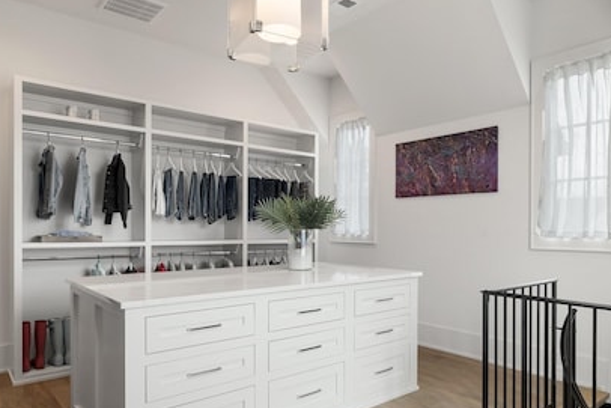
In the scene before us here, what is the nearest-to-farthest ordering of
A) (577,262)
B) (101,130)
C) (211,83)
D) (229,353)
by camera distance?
1. (229,353)
2. (577,262)
3. (101,130)
4. (211,83)

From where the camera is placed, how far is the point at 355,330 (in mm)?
2718

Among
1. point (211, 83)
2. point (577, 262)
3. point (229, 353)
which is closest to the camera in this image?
point (229, 353)

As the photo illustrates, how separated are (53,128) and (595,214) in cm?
434

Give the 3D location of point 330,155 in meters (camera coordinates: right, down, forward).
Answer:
(0.32, -0.58, 5.54)

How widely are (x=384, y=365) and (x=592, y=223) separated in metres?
1.88

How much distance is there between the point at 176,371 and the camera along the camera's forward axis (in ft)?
6.68

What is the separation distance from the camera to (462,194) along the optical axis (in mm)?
4141

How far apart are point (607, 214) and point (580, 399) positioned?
1.57 m

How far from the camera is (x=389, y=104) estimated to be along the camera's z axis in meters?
4.60

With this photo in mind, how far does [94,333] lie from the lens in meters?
2.29

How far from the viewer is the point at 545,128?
3553 mm

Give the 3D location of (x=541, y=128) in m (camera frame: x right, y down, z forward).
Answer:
(1.91, -0.60, 3.58)

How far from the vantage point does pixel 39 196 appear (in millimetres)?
3781

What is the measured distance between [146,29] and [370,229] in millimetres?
2966

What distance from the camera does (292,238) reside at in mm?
3053

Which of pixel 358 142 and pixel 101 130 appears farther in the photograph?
pixel 358 142

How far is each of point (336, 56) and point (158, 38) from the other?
5.61ft

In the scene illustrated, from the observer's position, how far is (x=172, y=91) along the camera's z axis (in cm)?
460

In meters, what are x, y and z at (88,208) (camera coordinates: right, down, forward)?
(-1.80, 0.05, 3.88)

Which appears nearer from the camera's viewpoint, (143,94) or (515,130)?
(515,130)

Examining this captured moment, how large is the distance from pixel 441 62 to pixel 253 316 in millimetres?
2774

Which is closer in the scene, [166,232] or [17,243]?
[17,243]
